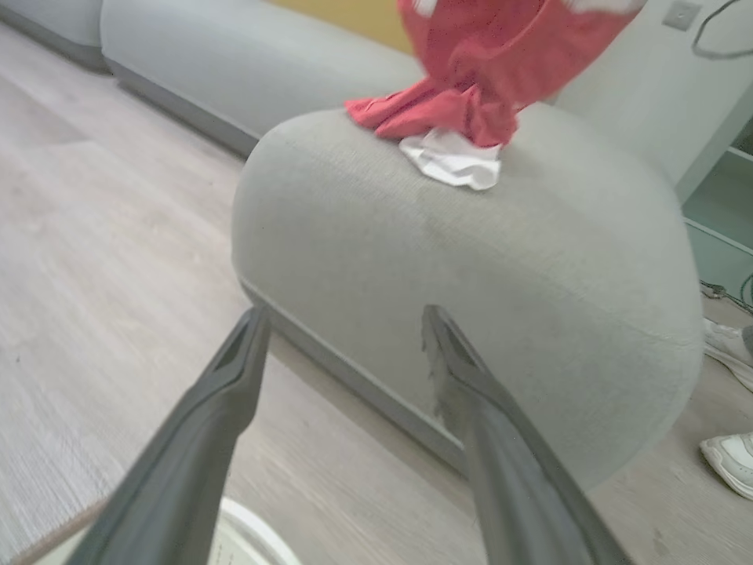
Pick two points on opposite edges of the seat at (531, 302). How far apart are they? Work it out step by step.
Real size ~ 54.7 cm
Endpoints: (274, 127), (683, 406)
Apparent size = sqrt((683 - 274)**2 + (406 - 127)**2) = 495 px
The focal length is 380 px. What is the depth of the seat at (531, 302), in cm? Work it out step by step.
Distance = focal length * real size / apparent size = 380 * 54.7 / 495 = 42.0 cm
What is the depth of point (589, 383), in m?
0.357
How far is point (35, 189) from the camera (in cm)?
83.0
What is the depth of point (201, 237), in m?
0.839
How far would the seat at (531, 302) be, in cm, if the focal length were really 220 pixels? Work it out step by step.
Distance = focal length * real size / apparent size = 220 * 54.7 / 495 = 24.3 cm
